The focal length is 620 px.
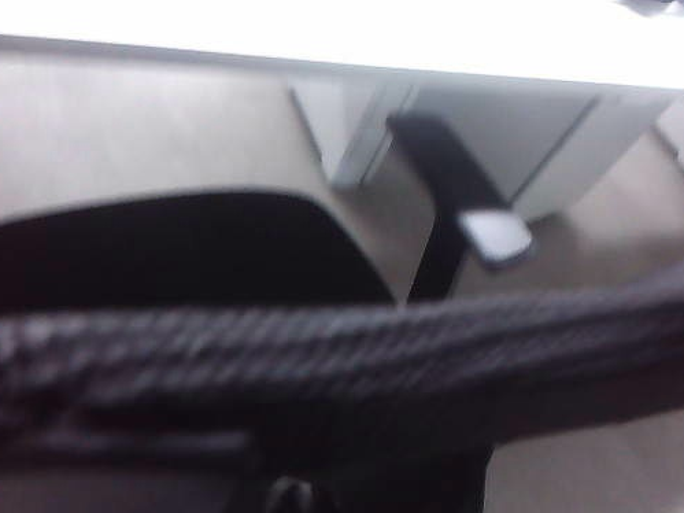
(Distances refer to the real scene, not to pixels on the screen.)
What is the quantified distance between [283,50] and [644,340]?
463mm

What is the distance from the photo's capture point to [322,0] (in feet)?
1.885

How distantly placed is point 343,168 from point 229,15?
92.5 cm

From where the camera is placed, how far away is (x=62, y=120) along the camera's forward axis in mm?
1363

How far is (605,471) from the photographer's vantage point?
3.877ft

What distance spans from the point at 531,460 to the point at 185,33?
0.982m

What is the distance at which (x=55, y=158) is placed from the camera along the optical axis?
1302 mm

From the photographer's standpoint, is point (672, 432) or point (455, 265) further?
point (672, 432)

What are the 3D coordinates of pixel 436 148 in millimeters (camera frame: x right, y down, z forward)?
(109, -124, 715)

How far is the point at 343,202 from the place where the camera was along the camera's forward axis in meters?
1.463

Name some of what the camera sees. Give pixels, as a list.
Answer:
- seat [147, 254]

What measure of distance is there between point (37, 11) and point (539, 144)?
1.087 metres

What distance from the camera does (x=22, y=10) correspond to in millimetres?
433

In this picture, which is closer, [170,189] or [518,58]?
[518,58]

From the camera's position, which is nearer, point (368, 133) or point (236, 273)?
point (236, 273)

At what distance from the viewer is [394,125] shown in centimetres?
73.1

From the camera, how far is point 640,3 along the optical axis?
0.857m

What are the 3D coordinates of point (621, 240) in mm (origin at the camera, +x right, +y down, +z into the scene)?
(759, -43, 1668)
